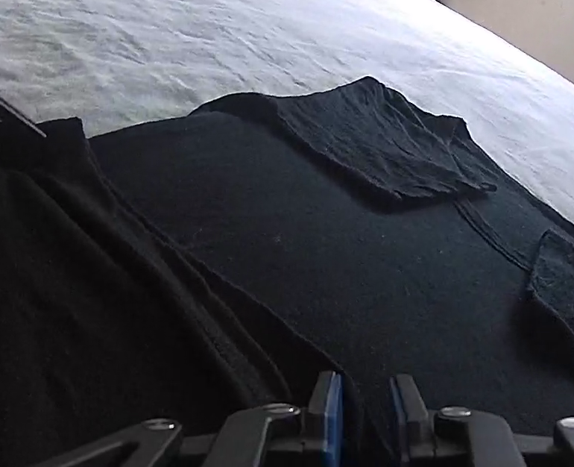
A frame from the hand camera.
1. Which is farther out, the point at column 135, row 459 or the point at column 238, row 107?
The point at column 238, row 107.
2. From the camera's point of view, which is nearer: the point at column 464, row 446 or the point at column 494, row 314?
The point at column 464, row 446.
3. Compute the depth of the point at column 144, row 209 in camera coordinates. In centimetres, please.
21.6 cm.
4. Distance from the point at column 494, row 314 to the point at column 144, row 209, in centimetres?
16.6 cm.
5. what is distance between the point at column 192, row 1 and the point at column 236, row 162
In centimetres, please.
31.7 cm.
6. How much farther than the point at column 236, row 162 is the point at column 192, row 1 from the camera, in centimetres?
23.9 cm.
